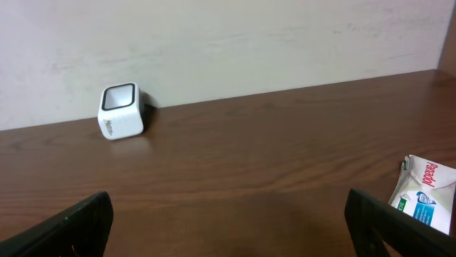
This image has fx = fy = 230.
Operator: Work out how far left or right the packet at column 423, row 195 is from the claw. Report lengths in mm. No need to be exact. Return JSON. Positive means left.
Robot: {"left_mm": -213}
Operator: Approach-axis distance from fingertips to the packet at column 423, row 195, please. Report lengths in mm. No need to be exact. Return JSON.
Robot: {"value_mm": 124}
